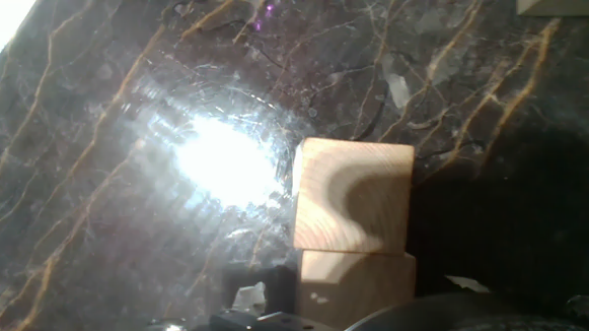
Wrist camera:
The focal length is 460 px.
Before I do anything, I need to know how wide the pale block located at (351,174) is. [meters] roughly 0.048m
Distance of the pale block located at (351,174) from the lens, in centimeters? roughly 19.6cm
